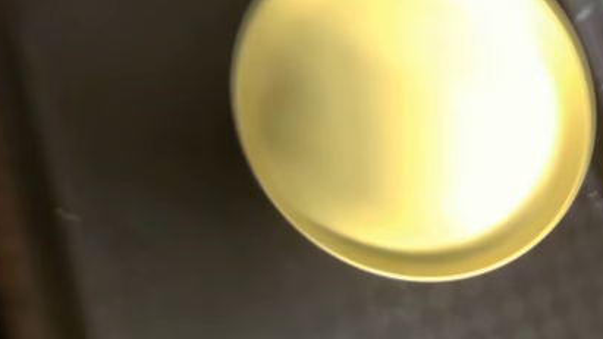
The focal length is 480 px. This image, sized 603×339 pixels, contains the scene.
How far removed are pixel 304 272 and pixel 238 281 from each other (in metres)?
0.031

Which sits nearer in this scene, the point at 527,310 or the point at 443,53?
the point at 527,310

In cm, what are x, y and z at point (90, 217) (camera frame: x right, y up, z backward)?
(-9.6, -2.3, -23.4)

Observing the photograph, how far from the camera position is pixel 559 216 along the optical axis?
0.224m

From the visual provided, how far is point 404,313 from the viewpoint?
0.229m

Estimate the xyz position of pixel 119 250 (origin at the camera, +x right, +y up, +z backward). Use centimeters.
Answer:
(-8.3, -3.8, -23.1)

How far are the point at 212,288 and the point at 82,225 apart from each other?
6.5 cm

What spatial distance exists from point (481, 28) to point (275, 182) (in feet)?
0.471

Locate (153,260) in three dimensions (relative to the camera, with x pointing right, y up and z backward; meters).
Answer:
(-0.068, -0.043, -0.231)

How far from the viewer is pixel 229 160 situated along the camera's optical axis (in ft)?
0.797

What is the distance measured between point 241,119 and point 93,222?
8.3 cm

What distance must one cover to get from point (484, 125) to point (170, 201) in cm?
16.7

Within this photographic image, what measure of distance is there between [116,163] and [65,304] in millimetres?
67

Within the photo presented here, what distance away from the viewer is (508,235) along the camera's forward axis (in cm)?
22.9

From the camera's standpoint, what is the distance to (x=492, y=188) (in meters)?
0.243

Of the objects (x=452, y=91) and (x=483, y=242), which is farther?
(x=452, y=91)

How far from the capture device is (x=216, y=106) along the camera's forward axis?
0.817ft

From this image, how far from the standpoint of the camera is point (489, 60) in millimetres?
259

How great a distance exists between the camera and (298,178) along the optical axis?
0.782ft

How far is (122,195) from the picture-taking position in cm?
23.7

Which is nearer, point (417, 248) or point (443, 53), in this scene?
point (417, 248)
